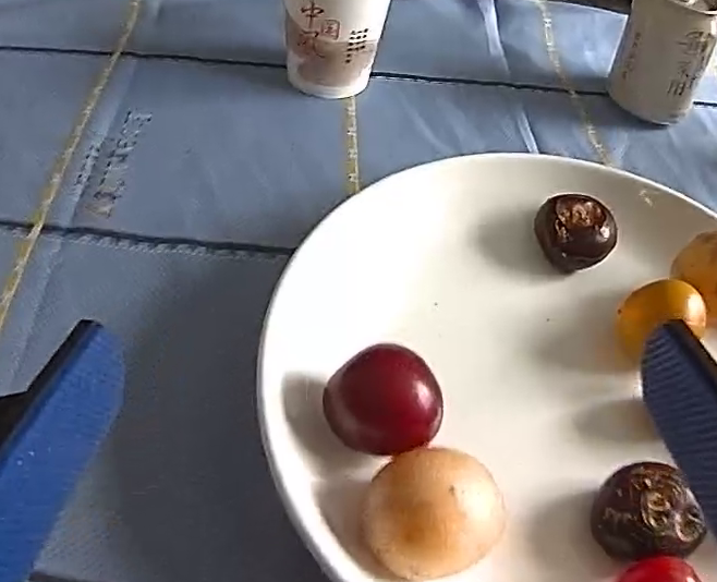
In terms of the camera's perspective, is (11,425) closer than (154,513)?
Yes

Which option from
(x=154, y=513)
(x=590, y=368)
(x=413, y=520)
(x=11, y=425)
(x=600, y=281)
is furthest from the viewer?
(x=600, y=281)

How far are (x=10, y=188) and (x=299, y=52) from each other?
0.609 feet

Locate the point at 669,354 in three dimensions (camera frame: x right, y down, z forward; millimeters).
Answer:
(52, 13, 105)

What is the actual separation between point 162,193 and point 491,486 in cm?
21.4

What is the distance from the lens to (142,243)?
0.993 ft

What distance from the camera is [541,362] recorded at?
27.7 cm

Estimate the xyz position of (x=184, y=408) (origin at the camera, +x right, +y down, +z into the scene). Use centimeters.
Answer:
(-6.6, 4.7, 25.2)

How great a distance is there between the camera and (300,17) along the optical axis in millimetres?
360

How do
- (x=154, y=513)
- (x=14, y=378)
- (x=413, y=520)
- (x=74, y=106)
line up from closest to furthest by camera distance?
1. (x=413, y=520)
2. (x=154, y=513)
3. (x=14, y=378)
4. (x=74, y=106)

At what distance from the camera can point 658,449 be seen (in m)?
0.25

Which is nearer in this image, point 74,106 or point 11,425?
point 11,425

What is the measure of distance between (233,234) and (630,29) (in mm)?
292

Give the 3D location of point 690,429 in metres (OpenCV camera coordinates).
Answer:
(0.052, 0.024, 0.097)

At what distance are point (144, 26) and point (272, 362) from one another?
0.31 metres

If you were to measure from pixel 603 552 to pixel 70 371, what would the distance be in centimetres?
19.8

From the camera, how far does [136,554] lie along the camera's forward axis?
211mm

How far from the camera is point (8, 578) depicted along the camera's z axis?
0.247ft

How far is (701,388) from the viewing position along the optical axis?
0.09 meters

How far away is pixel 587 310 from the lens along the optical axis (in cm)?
29.8

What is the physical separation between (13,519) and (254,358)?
193 mm

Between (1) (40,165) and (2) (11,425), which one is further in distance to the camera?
(1) (40,165)

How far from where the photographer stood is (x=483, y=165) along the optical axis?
1.038 ft
